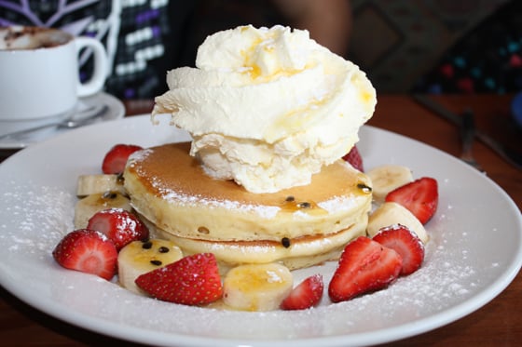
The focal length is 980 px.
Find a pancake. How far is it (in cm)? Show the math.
Pixel: (247, 211)
Endpoints: (128, 193), (364, 226)
Size in pixels = sqrt((364 - 128)^2 + (226 - 193)^2) = 238 px
True size ≈ 11.6 cm
Distance = focal length * true size / size in pixels = 980 * 11.6 / 238 = 47.8 cm
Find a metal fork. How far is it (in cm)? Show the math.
Pixel: (468, 139)
Endpoints: (466, 108), (472, 166)
Size in pixels = sqrt((472 - 466)^2 + (166 - 108)^2) = 58 px
True size ≈ 4.0 cm
Distance = focal length * true size / size in pixels = 980 * 4.0 / 58 = 67.6 cm
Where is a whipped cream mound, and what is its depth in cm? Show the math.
Pixel: (267, 107)
Endpoints: (156, 101), (372, 111)
Size in pixels = sqrt((372 - 156)^2 + (111 - 101)^2) = 216 px
True size ≈ 10.6 cm
Distance = focal length * true size / size in pixels = 980 * 10.6 / 216 = 48.1 cm
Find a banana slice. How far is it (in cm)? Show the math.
Pixel: (256, 286)
Endpoints: (223, 292), (293, 281)
Size in pixels = sqrt((293 - 223)^2 + (292 - 281)^2) = 71 px
True size ≈ 3.2 cm
Distance = focal length * true size / size in pixels = 980 * 3.2 / 71 = 44.2 cm
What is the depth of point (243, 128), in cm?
46.5
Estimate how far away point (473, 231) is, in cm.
49.4
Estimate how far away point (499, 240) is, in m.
0.474
